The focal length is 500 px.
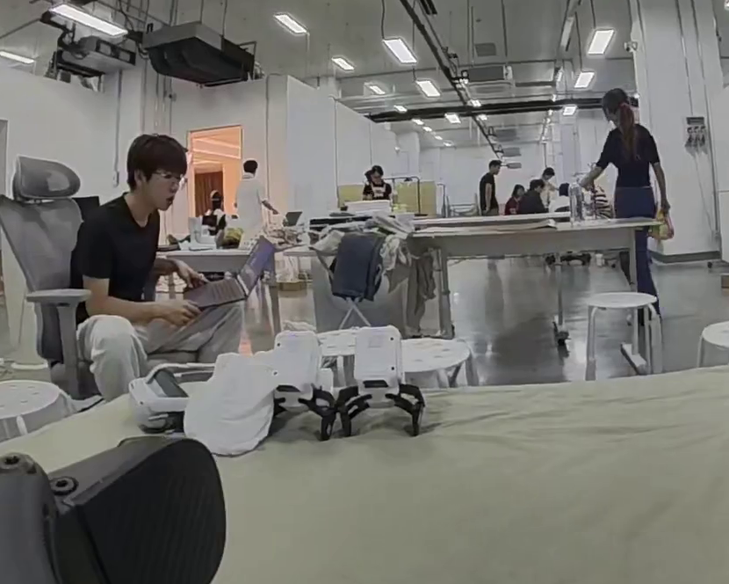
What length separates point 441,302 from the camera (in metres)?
2.698

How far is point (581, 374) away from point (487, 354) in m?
0.767

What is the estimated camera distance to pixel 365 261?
2.344 m

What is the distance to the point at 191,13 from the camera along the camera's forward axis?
6806 millimetres

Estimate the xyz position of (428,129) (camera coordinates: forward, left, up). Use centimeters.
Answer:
(744.0, -94.6, 251.9)

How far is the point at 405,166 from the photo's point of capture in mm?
7608

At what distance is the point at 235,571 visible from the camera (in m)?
0.526

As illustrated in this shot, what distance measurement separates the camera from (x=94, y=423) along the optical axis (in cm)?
96.7

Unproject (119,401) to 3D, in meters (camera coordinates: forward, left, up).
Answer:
(1.104, 0.583, -0.271)

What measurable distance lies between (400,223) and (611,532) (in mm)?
2193

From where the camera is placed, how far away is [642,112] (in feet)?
16.849

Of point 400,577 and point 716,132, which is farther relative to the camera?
point 716,132

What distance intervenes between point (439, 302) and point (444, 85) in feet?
19.413

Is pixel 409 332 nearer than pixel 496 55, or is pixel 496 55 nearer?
pixel 409 332

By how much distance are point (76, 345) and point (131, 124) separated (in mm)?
6759

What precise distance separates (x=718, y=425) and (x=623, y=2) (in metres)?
7.117

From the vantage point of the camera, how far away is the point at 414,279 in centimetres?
263.6

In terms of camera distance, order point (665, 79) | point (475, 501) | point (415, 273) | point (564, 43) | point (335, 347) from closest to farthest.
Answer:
point (475, 501) < point (335, 347) < point (415, 273) < point (665, 79) < point (564, 43)

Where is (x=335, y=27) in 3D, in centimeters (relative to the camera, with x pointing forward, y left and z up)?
(747.4, 65.0, 426.9)

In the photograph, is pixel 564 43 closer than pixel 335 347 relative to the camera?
No

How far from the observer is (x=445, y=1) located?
6947mm

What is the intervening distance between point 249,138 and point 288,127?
69.6 centimetres

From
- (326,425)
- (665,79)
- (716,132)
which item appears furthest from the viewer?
(665,79)
